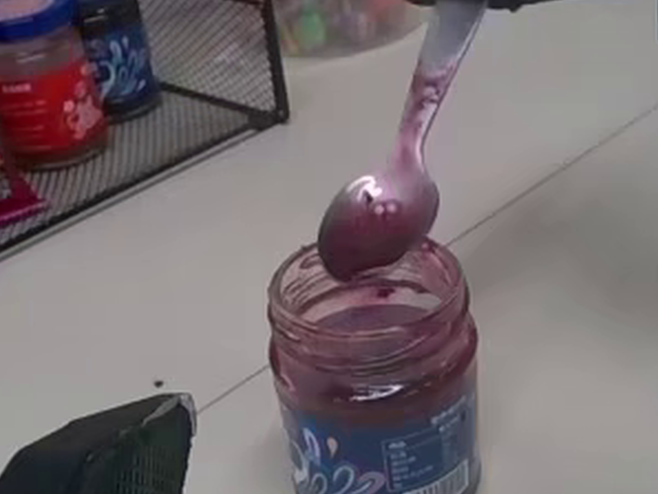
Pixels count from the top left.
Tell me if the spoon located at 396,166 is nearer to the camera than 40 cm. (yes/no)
Yes
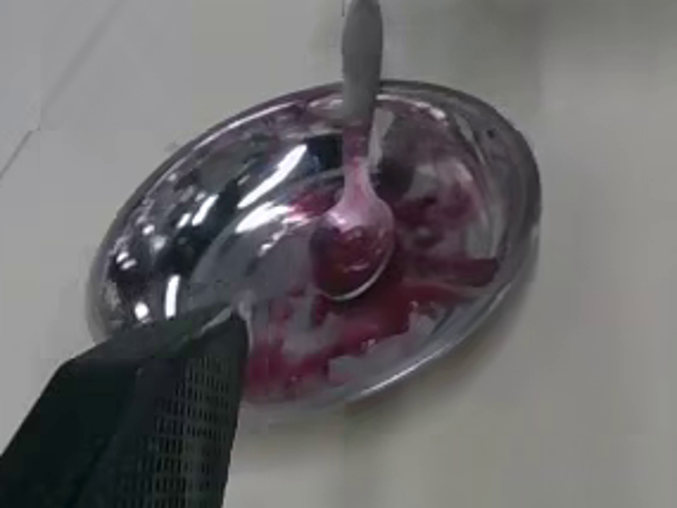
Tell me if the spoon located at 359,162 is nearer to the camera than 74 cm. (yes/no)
Yes
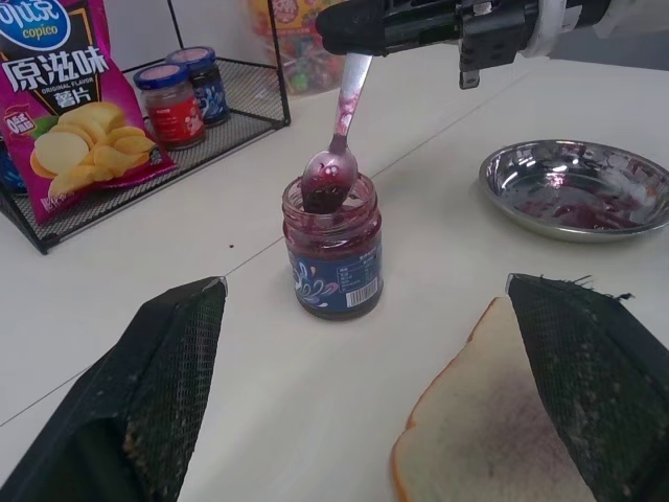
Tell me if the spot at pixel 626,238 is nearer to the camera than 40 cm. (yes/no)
Yes
